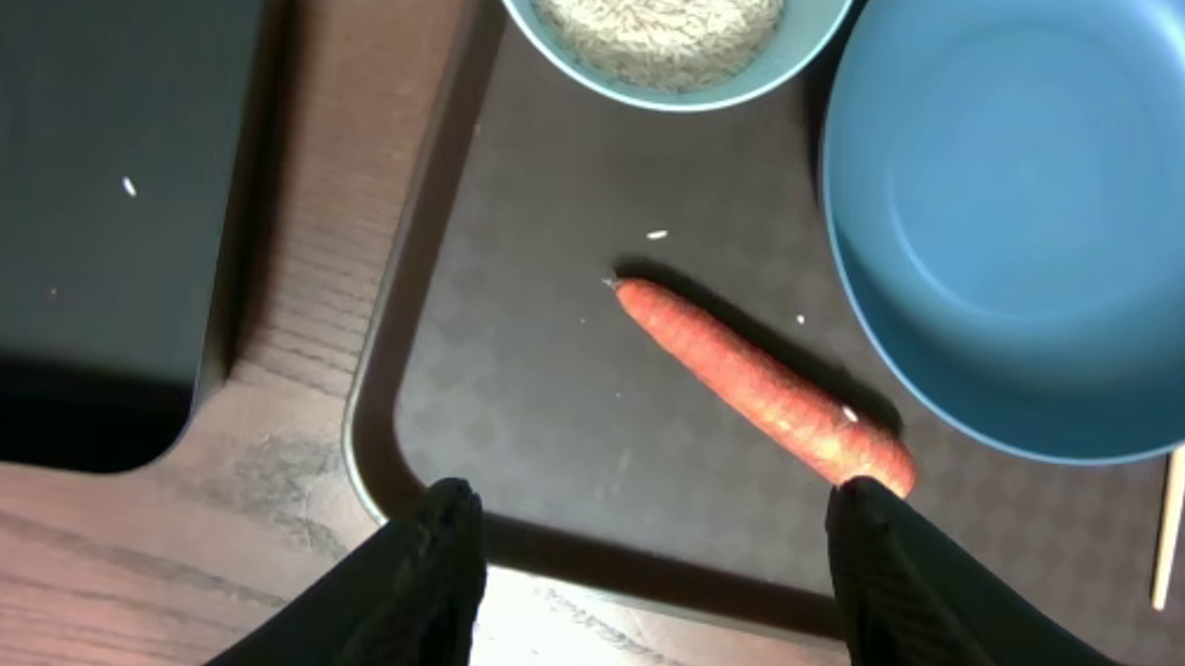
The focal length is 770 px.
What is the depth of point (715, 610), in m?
0.292
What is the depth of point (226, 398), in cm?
27.2
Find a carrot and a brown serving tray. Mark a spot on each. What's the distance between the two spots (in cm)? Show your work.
Carrot: pixel (849, 448), depth ≈ 26.9 cm
Brown serving tray: pixel (520, 396), depth ≈ 28.1 cm
Gap across the image ≈ 11.9 cm
Depth gap = 28.1 − 26.9 = 1.2 cm
Distance = √(gap across the image² + depth gap²) = √(11.9² + 1.2²) = 12.0 cm
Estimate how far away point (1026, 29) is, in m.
0.292
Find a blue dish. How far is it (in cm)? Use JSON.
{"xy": [1101, 140], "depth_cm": 29.9}
